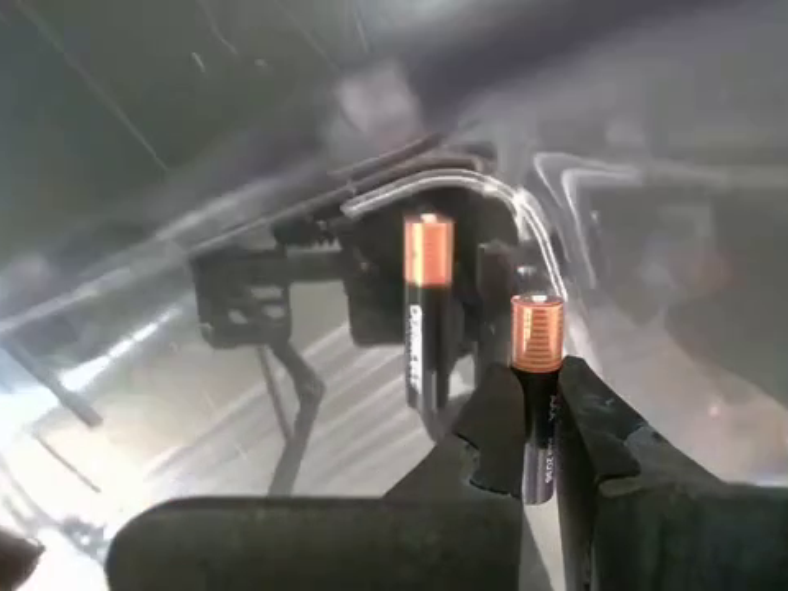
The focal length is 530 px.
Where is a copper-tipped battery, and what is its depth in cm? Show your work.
Location: (536, 361)
Endpoints: (536, 294), (536, 503)
Size in pixels = 503 − 294 = 209 px
Actual size ≈ 3.7 cm
Depth = focal length × actual size / size in pixels = 530 × 3.7 / 209 = 9.4 cm
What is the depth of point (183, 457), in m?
0.129
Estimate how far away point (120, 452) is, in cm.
12.9
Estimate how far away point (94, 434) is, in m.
0.128
